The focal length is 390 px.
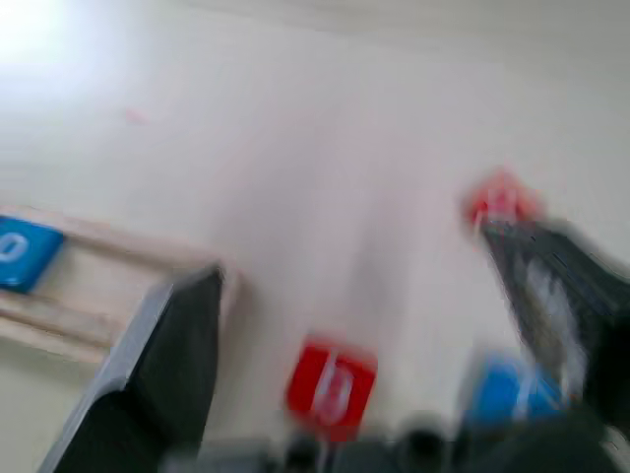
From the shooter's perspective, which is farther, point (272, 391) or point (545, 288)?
point (272, 391)

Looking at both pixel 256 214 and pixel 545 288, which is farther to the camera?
pixel 256 214

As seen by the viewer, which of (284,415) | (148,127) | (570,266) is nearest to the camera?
(570,266)

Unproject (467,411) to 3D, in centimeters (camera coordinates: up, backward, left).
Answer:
(-6.8, -15.0, -6.1)

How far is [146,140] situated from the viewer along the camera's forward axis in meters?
0.205

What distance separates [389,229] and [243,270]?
0.074 m

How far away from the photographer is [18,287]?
159 millimetres

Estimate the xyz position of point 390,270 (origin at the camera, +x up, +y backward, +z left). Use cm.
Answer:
(-1.6, -18.3, -3.8)

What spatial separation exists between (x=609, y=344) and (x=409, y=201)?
144 mm

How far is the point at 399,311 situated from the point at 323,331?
36 millimetres

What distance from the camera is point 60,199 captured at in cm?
18.4

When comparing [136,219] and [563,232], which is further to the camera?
[136,219]

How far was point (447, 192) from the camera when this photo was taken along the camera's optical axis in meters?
0.203

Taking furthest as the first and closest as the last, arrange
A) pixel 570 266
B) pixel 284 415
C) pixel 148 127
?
pixel 148 127, pixel 284 415, pixel 570 266

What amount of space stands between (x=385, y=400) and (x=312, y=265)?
0.065m

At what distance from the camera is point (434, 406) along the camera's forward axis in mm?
152

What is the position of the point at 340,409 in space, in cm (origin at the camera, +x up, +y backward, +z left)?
(-6.5, -14.6, -1.2)

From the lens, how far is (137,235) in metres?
0.176

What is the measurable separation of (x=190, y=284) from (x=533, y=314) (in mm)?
73

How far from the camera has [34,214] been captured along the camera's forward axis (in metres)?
0.179

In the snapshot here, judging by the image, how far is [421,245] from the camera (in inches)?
7.47

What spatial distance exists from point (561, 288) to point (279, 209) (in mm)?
139

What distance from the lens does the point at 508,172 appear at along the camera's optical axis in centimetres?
20.8
